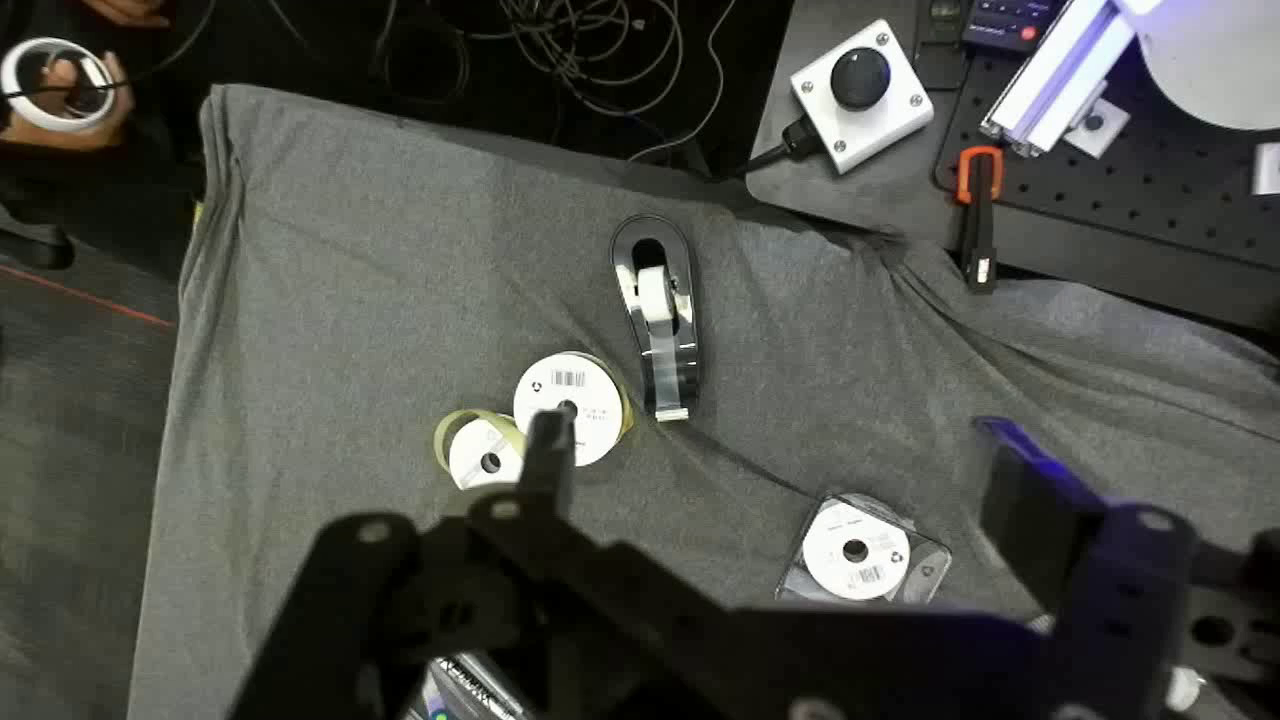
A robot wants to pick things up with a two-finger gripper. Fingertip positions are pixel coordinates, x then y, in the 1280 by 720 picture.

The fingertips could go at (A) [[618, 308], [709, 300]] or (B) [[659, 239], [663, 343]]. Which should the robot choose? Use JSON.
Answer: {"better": "A", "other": "too_narrow"}

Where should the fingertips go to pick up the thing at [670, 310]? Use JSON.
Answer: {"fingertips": [[622, 320], [709, 306]]}

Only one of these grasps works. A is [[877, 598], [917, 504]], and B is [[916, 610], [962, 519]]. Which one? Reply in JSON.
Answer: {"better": "A", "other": "off_balance"}

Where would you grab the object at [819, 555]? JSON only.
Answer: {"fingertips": [[801, 565], [864, 484]]}

